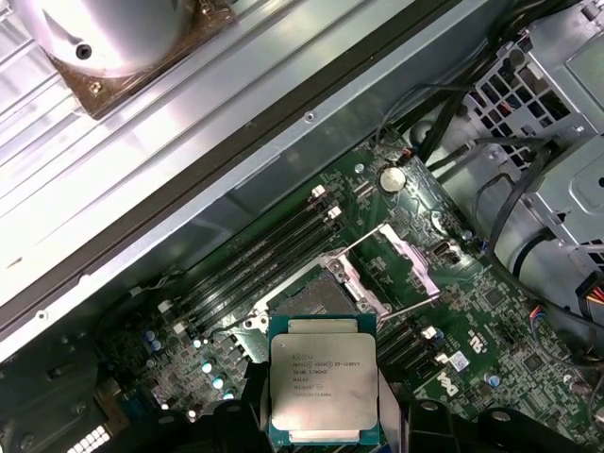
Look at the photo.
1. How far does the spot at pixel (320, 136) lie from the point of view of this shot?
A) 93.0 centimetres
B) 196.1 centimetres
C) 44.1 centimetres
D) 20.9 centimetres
D) 20.9 centimetres
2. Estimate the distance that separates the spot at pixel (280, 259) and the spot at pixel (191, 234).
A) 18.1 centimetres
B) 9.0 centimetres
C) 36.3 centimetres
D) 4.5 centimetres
B) 9.0 centimetres
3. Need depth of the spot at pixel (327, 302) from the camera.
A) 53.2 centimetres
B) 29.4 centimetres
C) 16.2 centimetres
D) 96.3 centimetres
B) 29.4 centimetres
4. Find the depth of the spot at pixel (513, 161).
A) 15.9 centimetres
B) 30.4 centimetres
B) 30.4 centimetres
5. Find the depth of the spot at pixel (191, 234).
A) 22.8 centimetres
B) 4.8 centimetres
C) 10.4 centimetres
A) 22.8 centimetres
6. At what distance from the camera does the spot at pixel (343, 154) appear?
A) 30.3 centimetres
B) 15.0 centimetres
A) 30.3 centimetres
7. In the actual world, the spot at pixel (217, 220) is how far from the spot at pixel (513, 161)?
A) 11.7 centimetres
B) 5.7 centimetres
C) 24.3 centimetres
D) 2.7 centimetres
C) 24.3 centimetres
